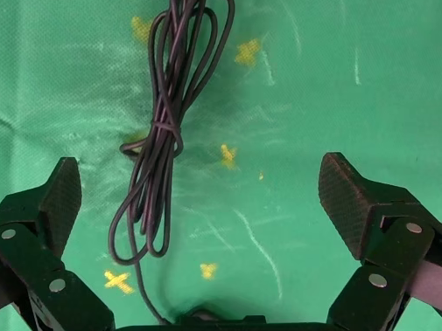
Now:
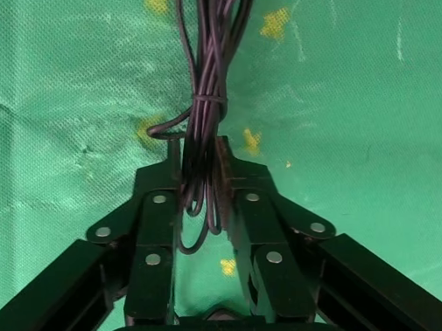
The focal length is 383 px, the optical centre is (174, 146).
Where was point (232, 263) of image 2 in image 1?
[211, 267]
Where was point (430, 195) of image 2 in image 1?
hidden
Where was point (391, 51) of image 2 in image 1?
[350, 77]
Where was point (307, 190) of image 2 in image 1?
[278, 200]
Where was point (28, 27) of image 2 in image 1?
[30, 54]
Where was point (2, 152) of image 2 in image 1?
[3, 164]
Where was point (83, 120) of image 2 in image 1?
[77, 136]
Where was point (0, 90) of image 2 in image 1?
[3, 108]
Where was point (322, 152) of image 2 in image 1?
[291, 165]
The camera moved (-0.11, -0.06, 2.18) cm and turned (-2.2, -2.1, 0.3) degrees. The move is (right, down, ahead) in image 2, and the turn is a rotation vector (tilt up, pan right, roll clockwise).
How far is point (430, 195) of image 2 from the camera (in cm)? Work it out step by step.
Same point in image 1: hidden, so can't triangulate
Depth by eye ≈ 23.6 cm
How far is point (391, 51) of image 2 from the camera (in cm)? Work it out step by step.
Same point in image 1: (350, 77)
Lens distortion: small
Corrected for the turn = (350, 77) rotated by (2.2, 2.1, -0.3) degrees = (368, 59)
Parallax in x = 368 - 391 = -23 px
Pixels from centre = 368 - 174 = 194 px
Depth = (focal length · move right - pixels from centre · move ahead) / parallax = (383 · (-0.11) - 194 · 2.18) / (-23) = (-42.13 - 422.92) / (-23) = -465.05 / (-23) = 20.2 cm
